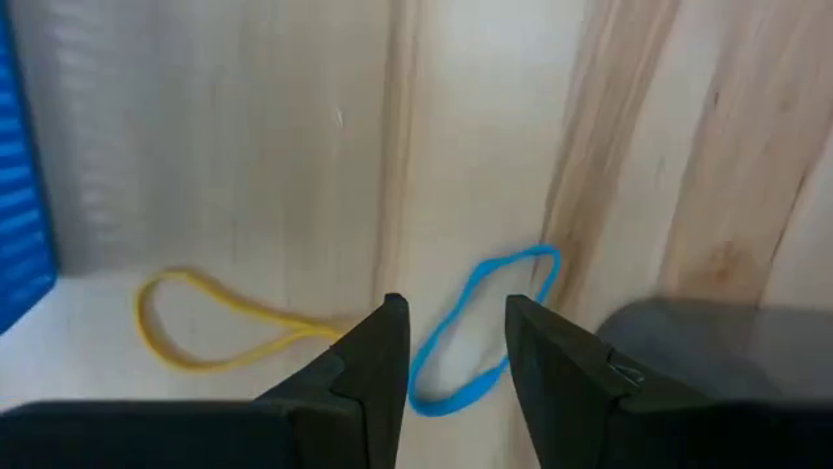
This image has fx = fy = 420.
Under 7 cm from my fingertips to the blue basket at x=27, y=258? Nope
